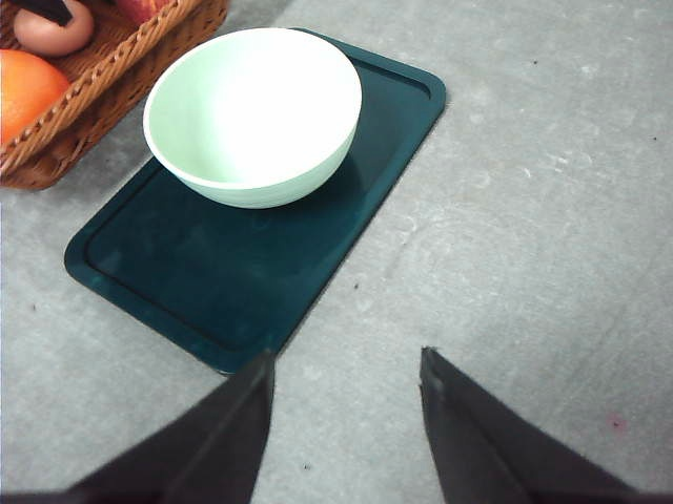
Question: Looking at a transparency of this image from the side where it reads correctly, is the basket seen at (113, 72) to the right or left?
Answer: left

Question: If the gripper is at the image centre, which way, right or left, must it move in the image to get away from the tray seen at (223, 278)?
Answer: right

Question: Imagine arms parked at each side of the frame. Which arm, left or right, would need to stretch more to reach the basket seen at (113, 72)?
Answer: right

